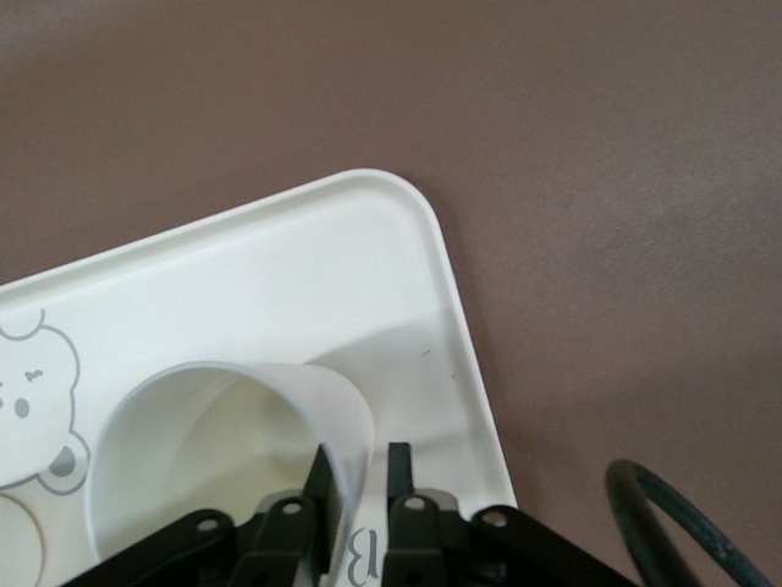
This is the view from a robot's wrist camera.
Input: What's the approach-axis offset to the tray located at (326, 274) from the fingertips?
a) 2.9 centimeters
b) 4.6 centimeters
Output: b
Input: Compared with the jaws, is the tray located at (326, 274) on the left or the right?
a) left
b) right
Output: a
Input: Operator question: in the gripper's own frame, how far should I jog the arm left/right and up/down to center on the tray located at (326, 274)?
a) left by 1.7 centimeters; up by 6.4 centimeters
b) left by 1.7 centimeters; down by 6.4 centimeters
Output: a
